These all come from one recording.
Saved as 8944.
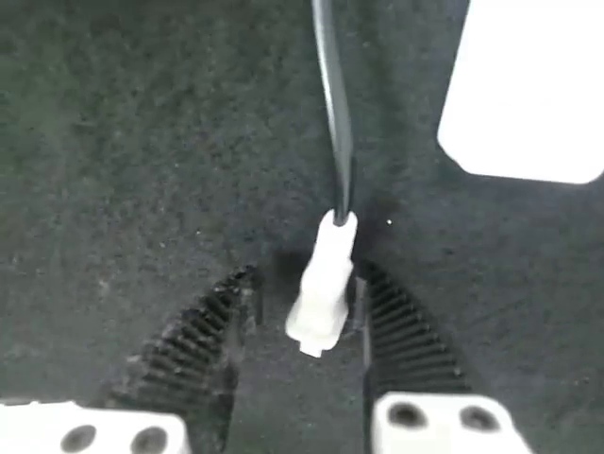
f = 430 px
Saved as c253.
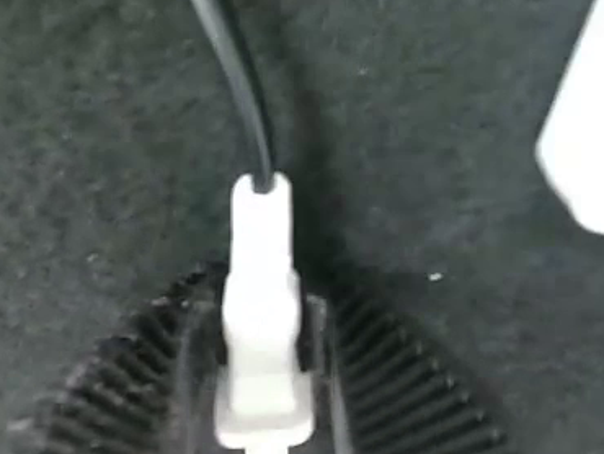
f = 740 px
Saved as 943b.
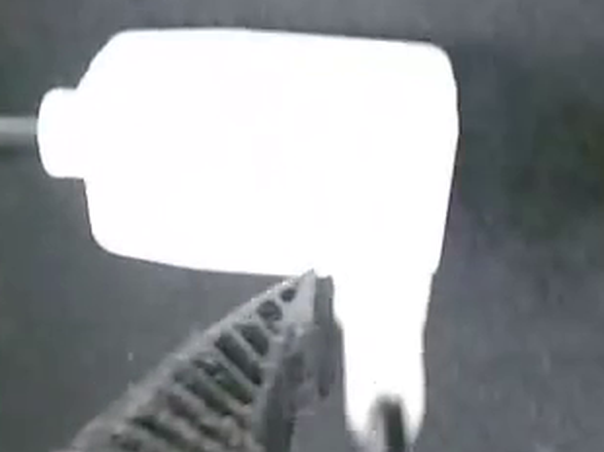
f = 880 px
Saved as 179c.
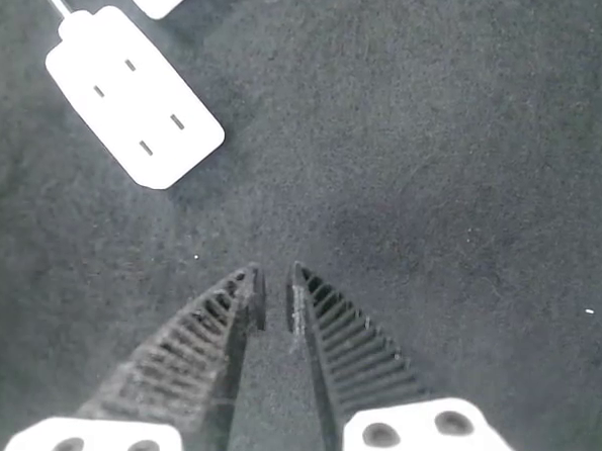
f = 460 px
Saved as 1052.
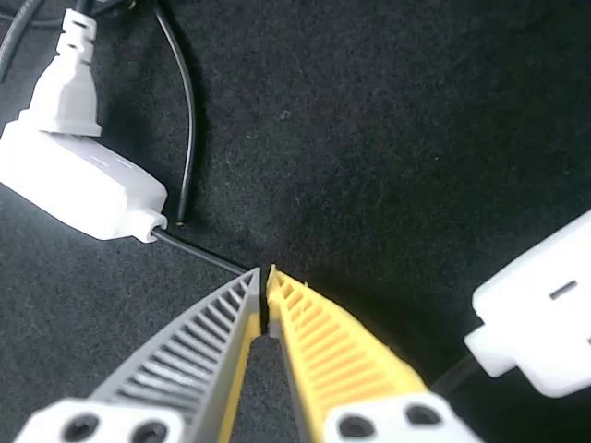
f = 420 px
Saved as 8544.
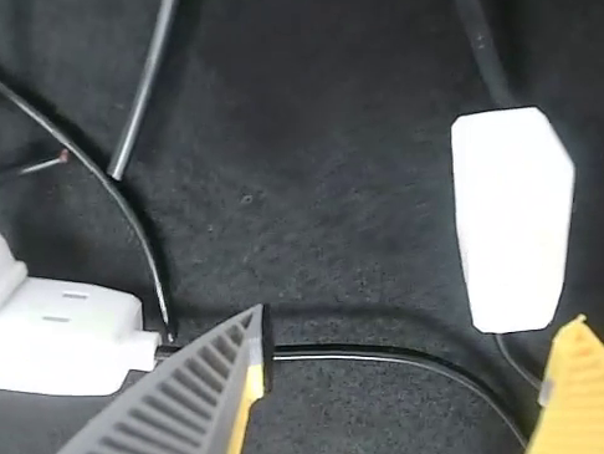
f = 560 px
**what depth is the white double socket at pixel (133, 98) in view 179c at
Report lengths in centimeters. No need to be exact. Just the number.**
14

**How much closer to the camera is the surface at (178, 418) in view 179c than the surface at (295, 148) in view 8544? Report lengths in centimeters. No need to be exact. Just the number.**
7

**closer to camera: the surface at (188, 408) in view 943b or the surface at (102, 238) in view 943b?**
surface at (188, 408) in view 943b

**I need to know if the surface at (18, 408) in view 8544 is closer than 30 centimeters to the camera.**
yes

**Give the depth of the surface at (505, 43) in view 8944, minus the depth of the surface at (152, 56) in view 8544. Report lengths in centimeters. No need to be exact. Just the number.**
-6

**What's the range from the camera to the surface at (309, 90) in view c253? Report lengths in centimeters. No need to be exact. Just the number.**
10

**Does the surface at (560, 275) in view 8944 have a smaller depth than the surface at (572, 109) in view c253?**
no

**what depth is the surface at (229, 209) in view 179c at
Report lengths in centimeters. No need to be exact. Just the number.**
16

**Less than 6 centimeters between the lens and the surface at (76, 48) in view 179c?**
no

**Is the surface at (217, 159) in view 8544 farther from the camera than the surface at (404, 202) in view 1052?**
yes

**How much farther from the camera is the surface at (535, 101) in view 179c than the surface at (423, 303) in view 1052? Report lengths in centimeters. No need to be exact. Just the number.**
3

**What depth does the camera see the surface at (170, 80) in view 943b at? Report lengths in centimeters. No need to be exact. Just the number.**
12

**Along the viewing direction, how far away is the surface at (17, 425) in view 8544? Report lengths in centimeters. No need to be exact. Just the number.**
19

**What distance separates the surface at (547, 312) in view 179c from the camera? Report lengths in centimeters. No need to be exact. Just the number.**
16

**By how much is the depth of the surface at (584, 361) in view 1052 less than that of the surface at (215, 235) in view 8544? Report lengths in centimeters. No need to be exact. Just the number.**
7

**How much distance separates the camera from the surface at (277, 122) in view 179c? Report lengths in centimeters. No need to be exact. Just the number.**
15

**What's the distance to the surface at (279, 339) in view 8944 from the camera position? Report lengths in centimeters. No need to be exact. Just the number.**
14

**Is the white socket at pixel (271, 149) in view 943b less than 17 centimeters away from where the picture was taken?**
yes

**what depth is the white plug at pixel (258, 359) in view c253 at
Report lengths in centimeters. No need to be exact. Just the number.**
11

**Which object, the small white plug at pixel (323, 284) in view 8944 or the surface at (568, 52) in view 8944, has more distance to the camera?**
small white plug at pixel (323, 284) in view 8944

